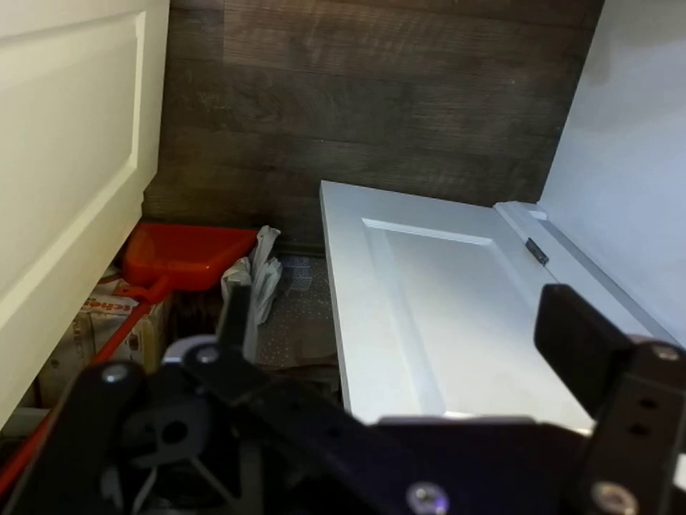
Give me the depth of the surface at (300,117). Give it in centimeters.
About 120.4 cm.

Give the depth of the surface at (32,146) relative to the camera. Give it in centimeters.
Approximately 51.8 cm.

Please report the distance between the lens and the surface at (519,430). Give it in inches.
Approximately 3.9 in.

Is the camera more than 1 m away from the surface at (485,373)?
No

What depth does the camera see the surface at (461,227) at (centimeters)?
The surface at (461,227) sits about 120.0 cm away.

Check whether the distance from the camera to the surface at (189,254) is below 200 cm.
Yes

